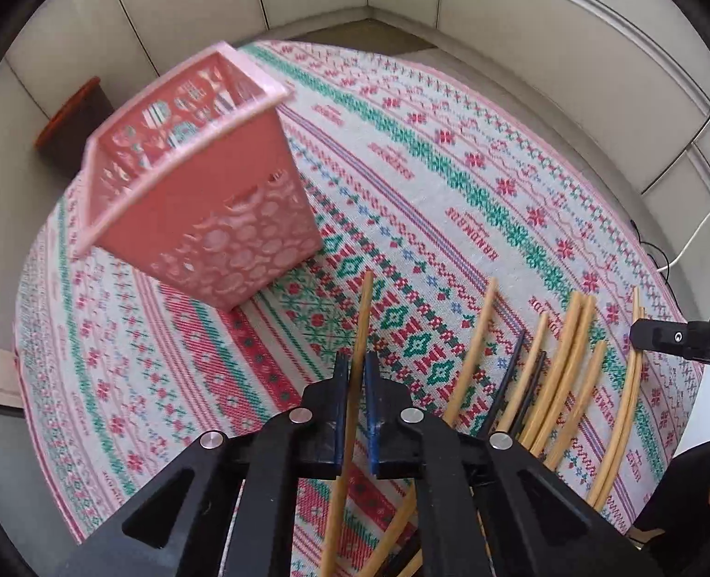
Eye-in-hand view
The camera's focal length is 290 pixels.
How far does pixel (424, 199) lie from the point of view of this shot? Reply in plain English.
Depth: 16.6 cm.
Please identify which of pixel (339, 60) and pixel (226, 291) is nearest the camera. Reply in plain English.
That would be pixel (226, 291).
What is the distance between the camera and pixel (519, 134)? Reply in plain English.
About 18.4 cm.
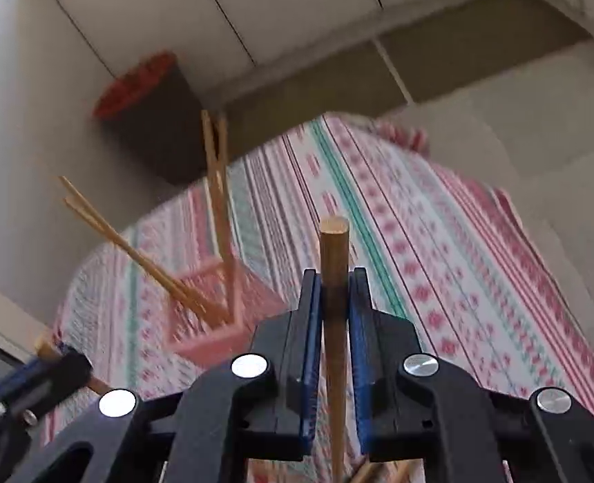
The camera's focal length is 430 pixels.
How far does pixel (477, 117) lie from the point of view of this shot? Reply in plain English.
Depth: 80.5 cm.
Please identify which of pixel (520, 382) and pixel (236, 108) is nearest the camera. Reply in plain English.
That would be pixel (520, 382).
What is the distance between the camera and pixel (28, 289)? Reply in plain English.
About 69.8 cm.
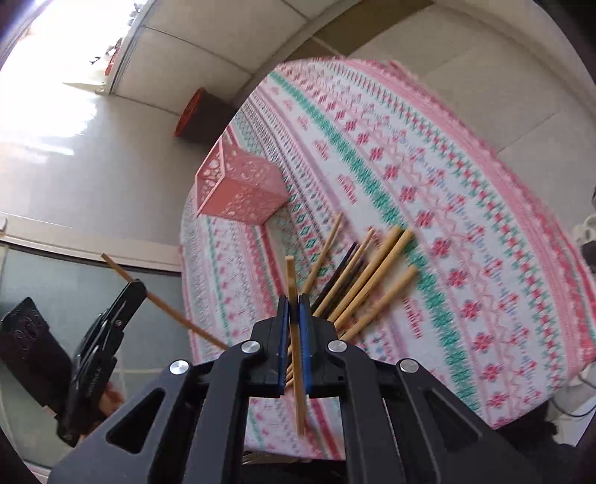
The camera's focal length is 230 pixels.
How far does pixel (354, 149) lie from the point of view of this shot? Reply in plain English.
Depth: 24.0 cm.
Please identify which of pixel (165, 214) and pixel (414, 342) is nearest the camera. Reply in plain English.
That would be pixel (414, 342).
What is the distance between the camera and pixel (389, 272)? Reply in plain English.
About 19.5 cm.
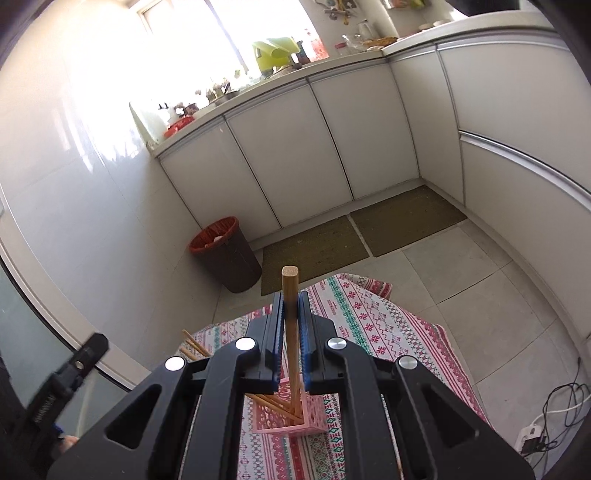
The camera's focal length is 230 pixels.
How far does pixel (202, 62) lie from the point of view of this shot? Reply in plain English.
Depth: 113.7 cm.
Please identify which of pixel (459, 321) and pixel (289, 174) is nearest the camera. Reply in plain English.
That would be pixel (459, 321).
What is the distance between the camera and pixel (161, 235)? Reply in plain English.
About 84.8 cm.
